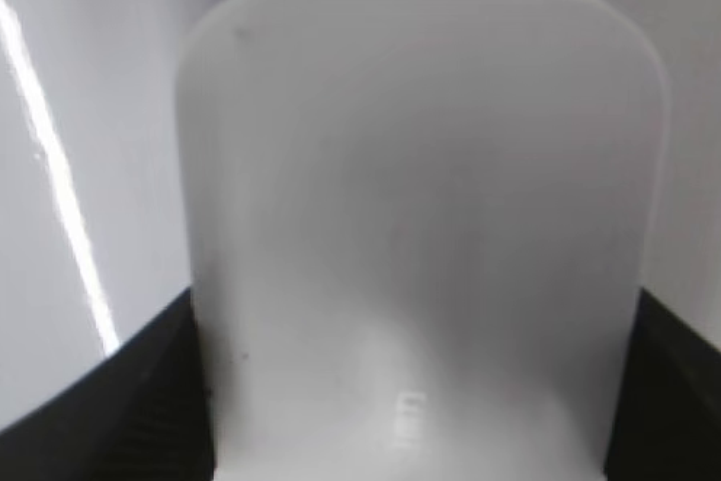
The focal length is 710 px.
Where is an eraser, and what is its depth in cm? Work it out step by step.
Location: (412, 333)
Edge pixels: (191, 260), (641, 260)
Span in pixels = 641 − 191 = 450 px
Real span ≈ 6.1 cm
Distance = focal length × real span ÷ span in pixels = 710 × 6.1 ÷ 450 = 9.6 cm
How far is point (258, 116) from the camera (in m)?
0.088
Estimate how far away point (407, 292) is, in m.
0.096
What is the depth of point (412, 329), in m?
0.098
